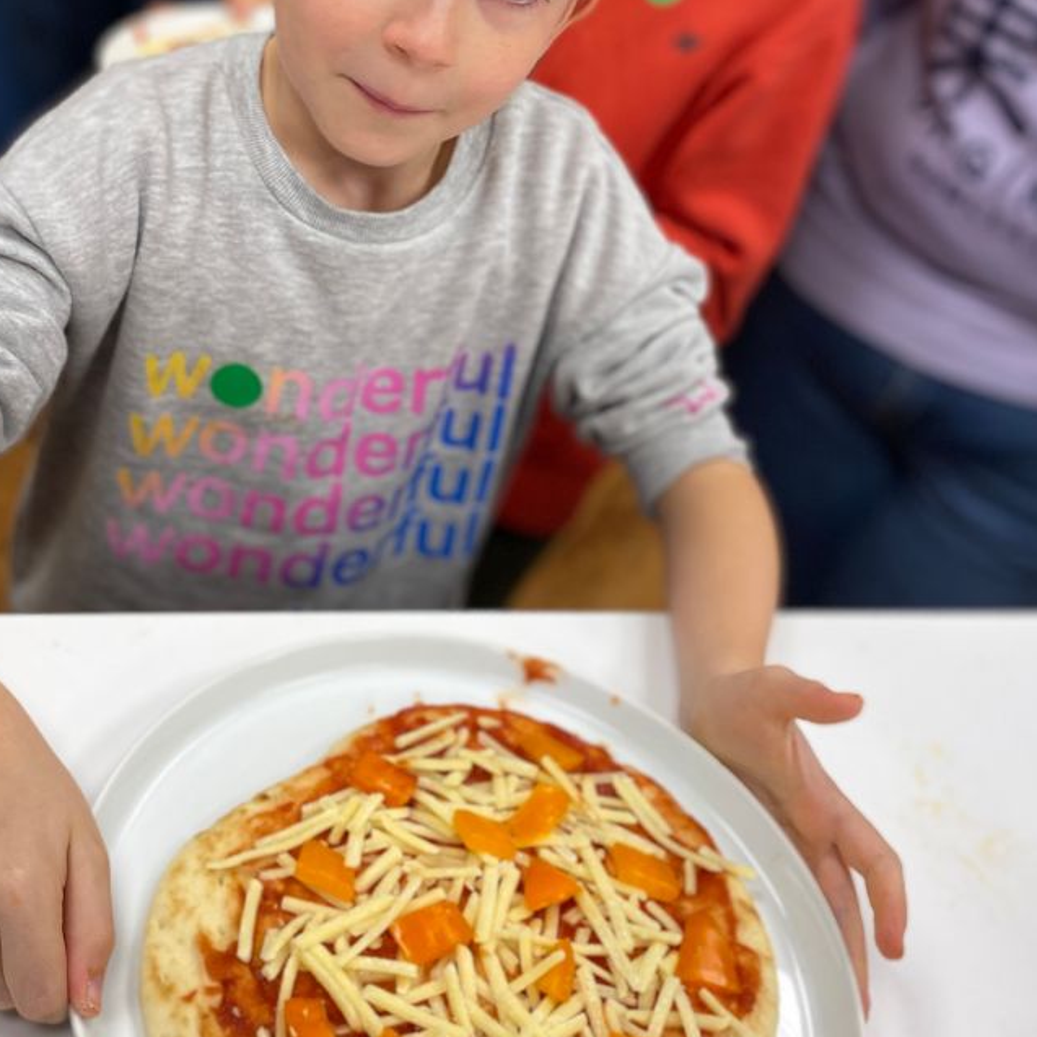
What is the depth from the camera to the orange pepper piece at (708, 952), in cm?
73.5
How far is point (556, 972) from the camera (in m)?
0.701
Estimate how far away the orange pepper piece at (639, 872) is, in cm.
76.3
